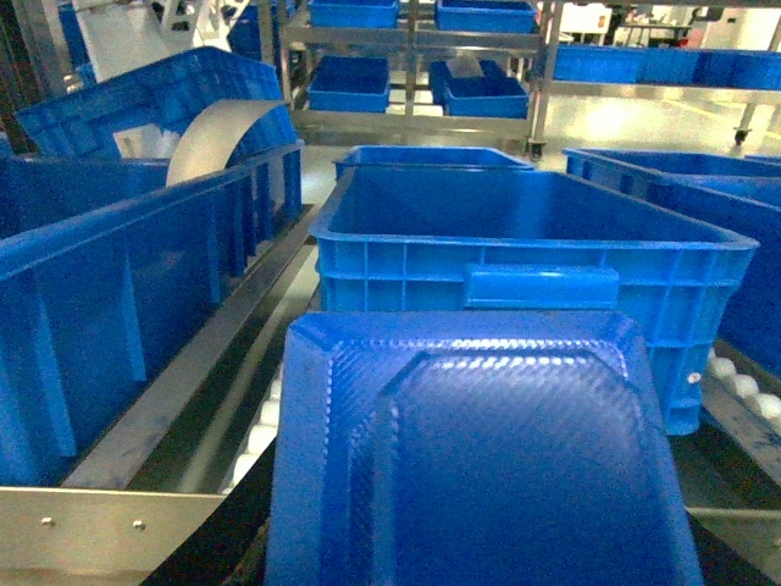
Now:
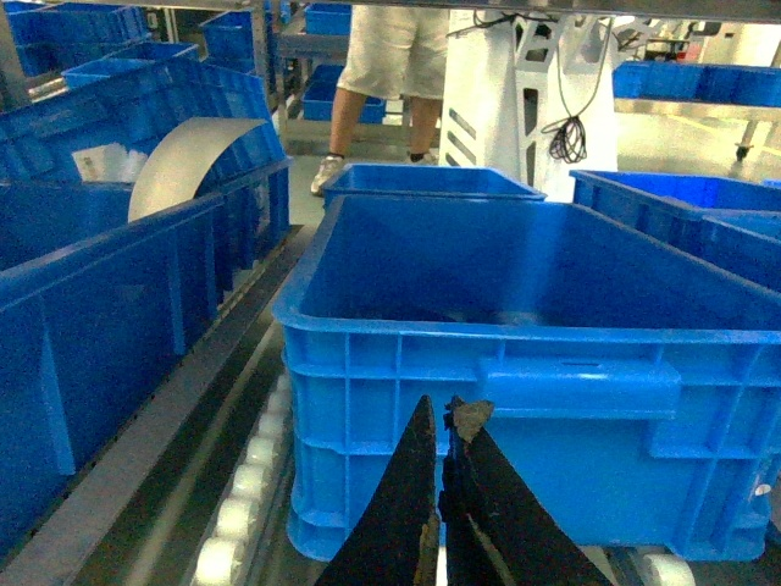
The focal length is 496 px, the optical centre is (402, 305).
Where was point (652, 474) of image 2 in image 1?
hidden
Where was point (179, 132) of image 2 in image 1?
[211, 111]
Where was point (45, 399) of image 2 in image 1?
[124, 316]
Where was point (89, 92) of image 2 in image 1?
[128, 78]
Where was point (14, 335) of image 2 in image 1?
[106, 258]
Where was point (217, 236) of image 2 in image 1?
[243, 205]
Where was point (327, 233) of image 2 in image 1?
[343, 190]
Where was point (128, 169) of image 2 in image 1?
[163, 147]
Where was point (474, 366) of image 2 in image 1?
[462, 270]
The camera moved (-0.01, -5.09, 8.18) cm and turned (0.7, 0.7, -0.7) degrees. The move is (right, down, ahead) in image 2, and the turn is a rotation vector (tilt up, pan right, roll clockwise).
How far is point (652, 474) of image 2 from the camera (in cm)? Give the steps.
Match in image 1: hidden, so can't triangulate
Estimated depth ≈ 29.4 cm
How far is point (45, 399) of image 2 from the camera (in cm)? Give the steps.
Match in image 1: (124, 316)
Lens distortion: small
Without the rotation = (124, 316) rotated by (-0.7, -0.7, 0.7) degrees = (116, 319)
Disparity in y = 319 − 399 = -80 px
Pixels from centre = 319 − 305 = 14 px
Depth = (focal length × move down − pixels from centre × move ahead) ÷ disparity = (496 × (-5.09) − 14 × 8.18) ÷ (-80) = (-2524.64 − 114.52) ÷ (-80) = -2639.16 ÷ (-80) = 33.0 cm
